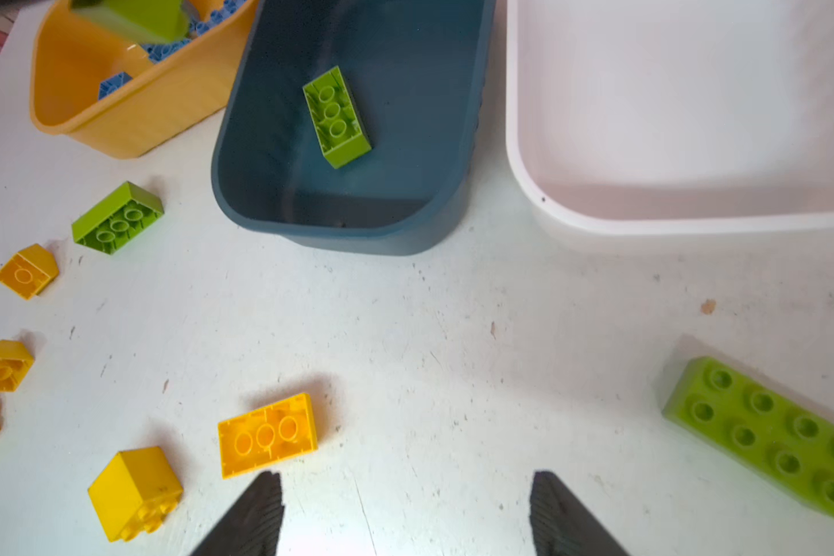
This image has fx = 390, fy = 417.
[request] As the camera sees it, on which side, left or right, is the yellow lego near (267, 434) free to be touched without a sideways swipe also catching the green lego near (771, 437)?
a. right
b. left
[reply] b
[request] If you cut the picture in two and binned the half with the yellow lego near (267, 434), which half, right or left, did you bin?
a. left
b. right
[reply] a
[request] When rendering a z-buffer whose values increase with distance from the camera, which has the larger value, the green lego near (771, 437) or the yellow lego near (267, 434)?
a. the green lego
b. the yellow lego
[reply] b
